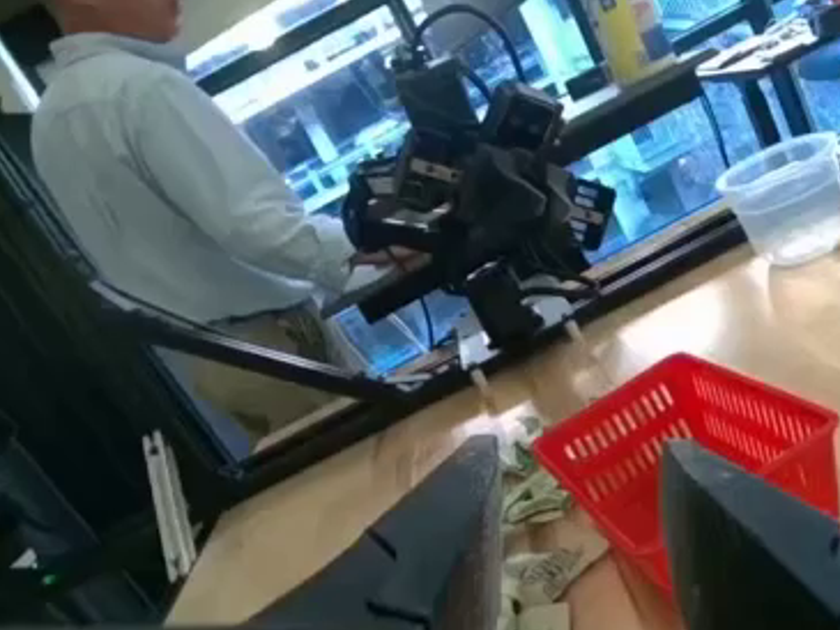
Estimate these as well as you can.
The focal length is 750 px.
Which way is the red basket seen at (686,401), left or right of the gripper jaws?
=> right
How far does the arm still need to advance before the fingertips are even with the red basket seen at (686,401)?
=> Close to 32.4 cm.
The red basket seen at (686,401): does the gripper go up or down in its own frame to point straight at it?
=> Move down.
